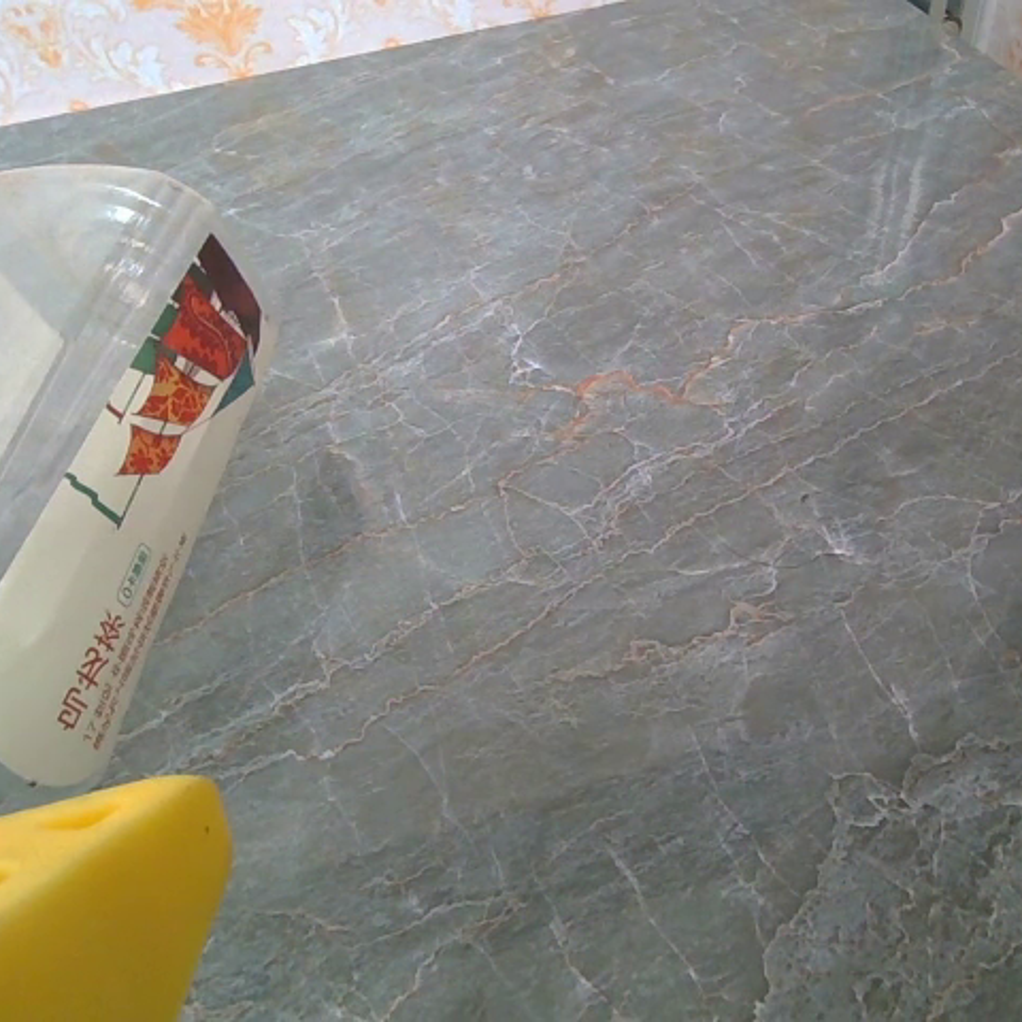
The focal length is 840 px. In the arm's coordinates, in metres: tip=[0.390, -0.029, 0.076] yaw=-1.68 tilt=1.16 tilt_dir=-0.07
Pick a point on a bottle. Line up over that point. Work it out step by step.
Bottle: pixel (113, 331)
Going straight down, the gripper lands at: (672, 947)
Error right in the image ≈ -0.104 m
Error up in the image ≈ 0.098 m
Image right, in the arm's axes = (cos(yaw), sin(yaw)) = (cos(-1.68), sin(-1.68)) = (-0.109, -0.994)
Image up, in the arm's axes = (-sin(yaw), cos(yaw)) = (0.994, -0.109)
Move = error right * image right + error up * image up = -0.104 * (-0.109, -0.994) + 0.098 * (0.994, -0.109) = (0.109, 0.093) m
New position = tip + move = (0.390, -0.029) + (0.109, 0.093) = (0.499, 0.064) m
Length of the move = sqrt(0.109^2 + 0.093^2) = 0.143 m
Lined up already (within 0.02 m)? 0.143 >= 0.02, so no
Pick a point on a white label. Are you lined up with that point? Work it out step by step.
White label: pixel (47, 661)
Going straight down, the gripper lands at: (672, 947)
Error right in the image ≈ -0.103 m
Error up in the image ≈ 0.036 m
Image right, in the arm's axes = (cos(yaw), sin(yaw)) = (cos(-1.68), sin(-1.68)) = (-0.109, -0.994)
Image up, in the arm's axes = (-sin(yaw), cos(yaw)) = (0.994, -0.109)
Move = error right * image right + error up * image up = -0.103 * (-0.109, -0.994) + 0.036 * (0.994, -0.109) = (0.047, 0.098) m
New position = tip + move = (0.390, -0.029) + (0.047, 0.098) = (0.437, 0.069) m
Length of the move = sqrt(0.047^2 + 0.098^2) = 0.109 m
Lined up (within 0.02 m)? 0.109 >= 0.02, so no
